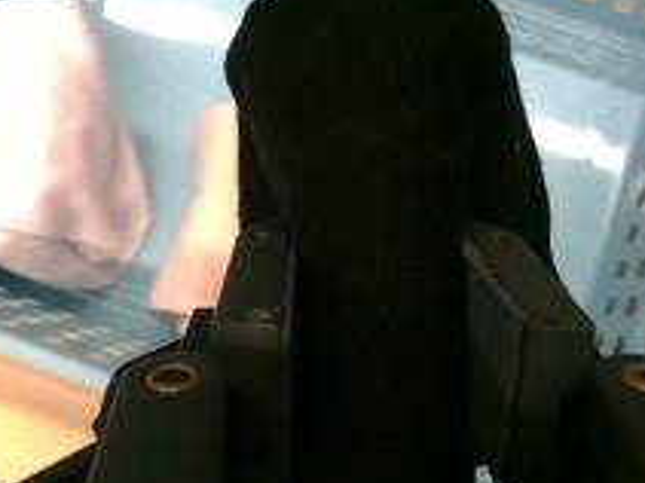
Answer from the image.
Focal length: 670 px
Which is the more faraway one, the surface at (x=191, y=441) or the surface at (x=7, y=420)? Answer: surface at (x=7, y=420)
Depth check: which is nearer the camera, the surface at (x=340, y=426) or the surface at (x=588, y=166)? Answer: surface at (x=340, y=426)
Next, the distance between the surface at (x=481, y=328) and the surface at (x=239, y=408). Measure in inches. Digits only. Answer: 1.3
